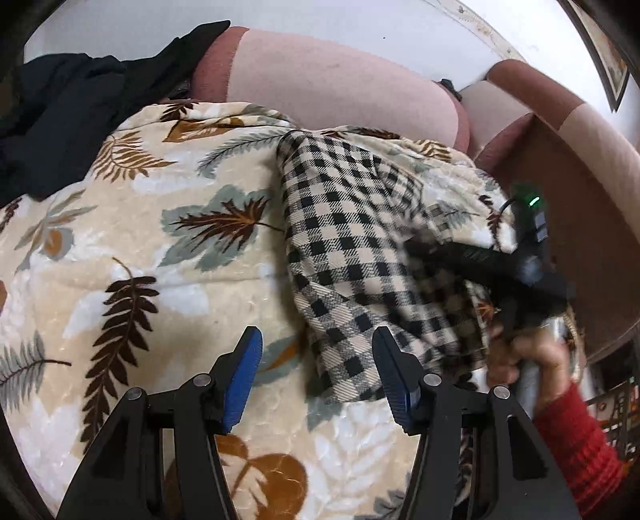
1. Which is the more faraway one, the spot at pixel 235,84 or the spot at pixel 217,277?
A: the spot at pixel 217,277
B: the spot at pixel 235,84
B
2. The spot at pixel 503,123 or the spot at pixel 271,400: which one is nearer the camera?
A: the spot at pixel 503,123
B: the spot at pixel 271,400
B
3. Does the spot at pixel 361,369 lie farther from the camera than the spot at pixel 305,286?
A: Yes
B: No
B
